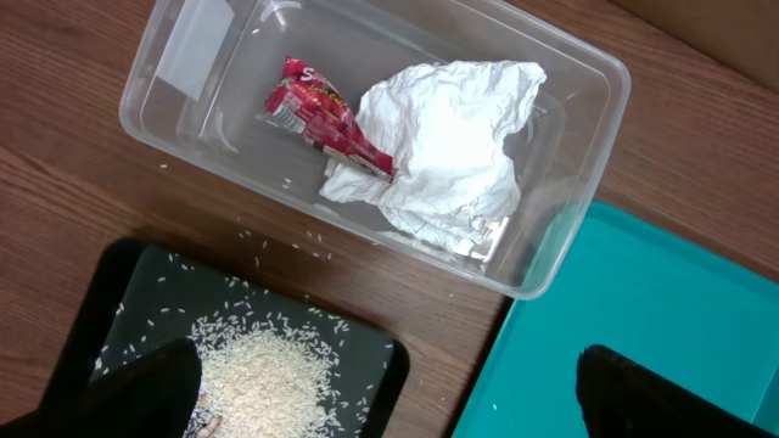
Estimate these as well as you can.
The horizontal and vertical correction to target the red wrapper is 2.9 inches left and 0.4 inches up.
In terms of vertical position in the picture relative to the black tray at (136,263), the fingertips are further down.
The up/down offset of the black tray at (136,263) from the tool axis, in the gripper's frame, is 4.7 inches down.
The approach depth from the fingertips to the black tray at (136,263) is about 9.0 inches.
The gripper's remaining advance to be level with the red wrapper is 11.1 inches.
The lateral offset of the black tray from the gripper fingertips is 9.1 inches left.
